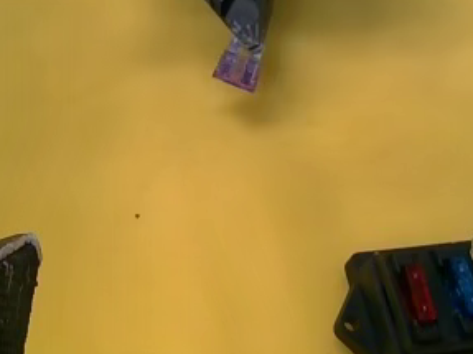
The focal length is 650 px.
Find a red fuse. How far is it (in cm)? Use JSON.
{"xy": [419, 295], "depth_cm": 19.9}
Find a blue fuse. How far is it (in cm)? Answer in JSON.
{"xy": [462, 279], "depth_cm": 20.3}
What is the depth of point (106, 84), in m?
0.268
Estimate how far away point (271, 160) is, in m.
0.257
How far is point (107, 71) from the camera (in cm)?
27.1
